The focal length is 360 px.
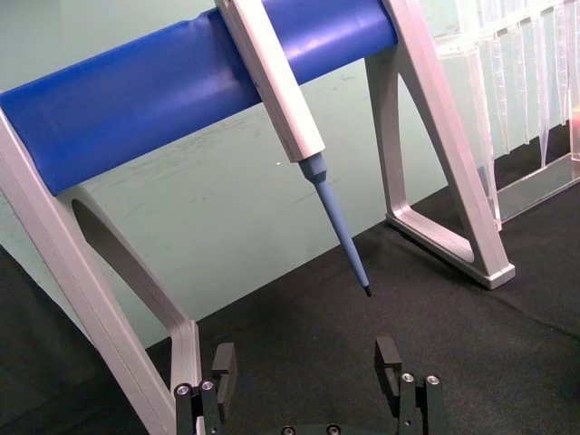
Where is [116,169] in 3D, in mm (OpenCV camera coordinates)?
(-295, -71, 599)

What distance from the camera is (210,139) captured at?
2.095ft

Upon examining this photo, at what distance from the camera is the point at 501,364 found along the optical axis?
9.03 inches

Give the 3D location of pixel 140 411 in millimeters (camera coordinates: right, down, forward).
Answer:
(-100, 133, 235)

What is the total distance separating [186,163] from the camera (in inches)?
24.99

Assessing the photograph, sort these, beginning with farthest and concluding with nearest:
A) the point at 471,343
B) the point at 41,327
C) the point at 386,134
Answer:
1. the point at 41,327
2. the point at 386,134
3. the point at 471,343

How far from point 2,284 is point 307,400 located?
0.526 m

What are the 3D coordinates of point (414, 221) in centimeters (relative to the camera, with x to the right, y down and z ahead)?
(13.5, 1.0, 39.1)

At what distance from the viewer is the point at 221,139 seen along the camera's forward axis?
64.4cm

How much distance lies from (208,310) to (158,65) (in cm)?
57.5

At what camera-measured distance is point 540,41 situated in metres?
0.388

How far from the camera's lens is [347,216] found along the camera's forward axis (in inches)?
30.75

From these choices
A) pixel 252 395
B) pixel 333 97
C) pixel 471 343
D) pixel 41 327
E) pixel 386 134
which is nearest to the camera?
pixel 471 343

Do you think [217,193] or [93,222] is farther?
[217,193]

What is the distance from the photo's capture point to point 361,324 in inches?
12.08

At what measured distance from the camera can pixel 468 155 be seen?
0.271 meters

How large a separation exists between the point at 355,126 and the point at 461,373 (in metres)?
0.565

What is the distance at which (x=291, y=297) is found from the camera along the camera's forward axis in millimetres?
379

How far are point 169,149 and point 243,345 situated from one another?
40.2cm

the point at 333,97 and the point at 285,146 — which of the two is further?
the point at 333,97

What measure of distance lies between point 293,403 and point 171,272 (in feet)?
1.564

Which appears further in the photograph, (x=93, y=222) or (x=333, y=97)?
(x=333, y=97)
